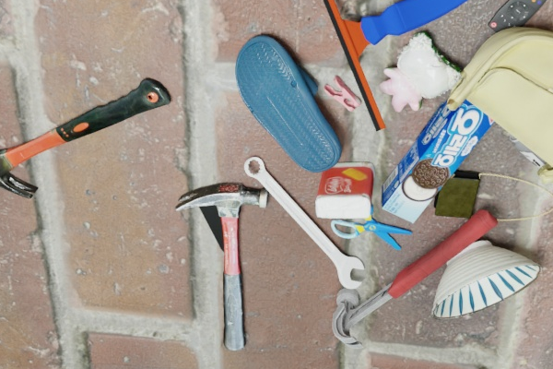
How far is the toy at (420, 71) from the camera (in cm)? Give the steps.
Opposite edges: (392, 107), (448, 59)
Actual span across the line of sight ≈ 9.9 cm
Span in the image = √((448 - 392)² + (107 - 59)²) = 74 px
Focal length ≈ 850 px
Depth = focal length · actual span / span in the image = 850 · 9.9 / 74 = 113.7 cm
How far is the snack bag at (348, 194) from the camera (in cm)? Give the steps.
Opposite edges: (317, 190), (373, 190)
Actual span across the line of sight ≈ 8.0 cm
Span in the image = 373 - 317 = 56 px
Depth = focal length · actual span / span in the image = 850 · 8.0 / 56 = 121.4 cm
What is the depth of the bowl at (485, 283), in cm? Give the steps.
Opposite edges: (433, 314), (534, 261)
Actual span across the line of sight ≈ 17.1 cm
Span in the image = √((534 - 433)² + (314 - 261)²) = 114 px
Depth = focal length · actual span / span in the image = 850 · 17.1 / 114 = 127.5 cm
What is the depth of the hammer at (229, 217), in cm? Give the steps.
Opposite edges: (255, 187), (228, 350)
Actual span across the line of sight ≈ 26.3 cm
Span in the image = √((255 - 228)² + (350 - 187)²) = 165 px
Depth = focal length · actual span / span in the image = 850 · 26.3 / 165 = 135.5 cm
